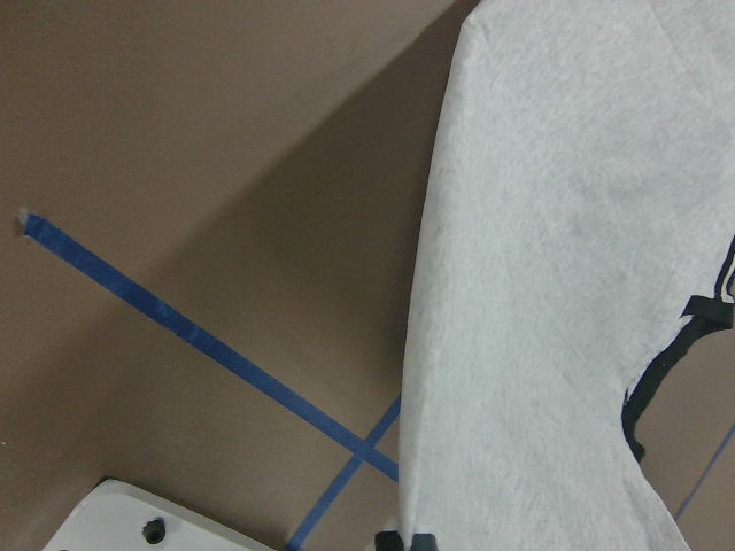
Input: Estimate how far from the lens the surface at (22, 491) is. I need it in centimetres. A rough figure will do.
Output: 25 centimeters
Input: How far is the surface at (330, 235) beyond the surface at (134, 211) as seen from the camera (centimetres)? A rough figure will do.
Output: 5 centimeters
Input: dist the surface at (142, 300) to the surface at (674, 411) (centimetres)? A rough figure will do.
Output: 46 centimeters
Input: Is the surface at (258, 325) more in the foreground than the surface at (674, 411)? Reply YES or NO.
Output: YES
